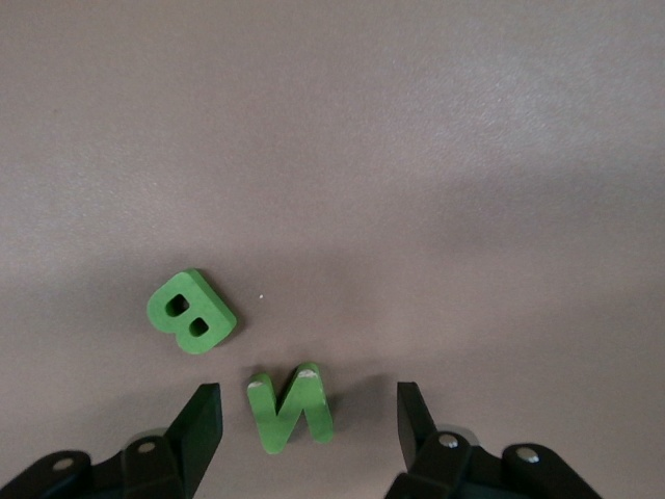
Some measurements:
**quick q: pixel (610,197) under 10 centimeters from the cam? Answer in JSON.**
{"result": false}

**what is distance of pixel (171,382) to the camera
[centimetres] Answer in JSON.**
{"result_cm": 16.9}

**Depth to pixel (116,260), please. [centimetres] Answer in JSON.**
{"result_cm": 16.4}

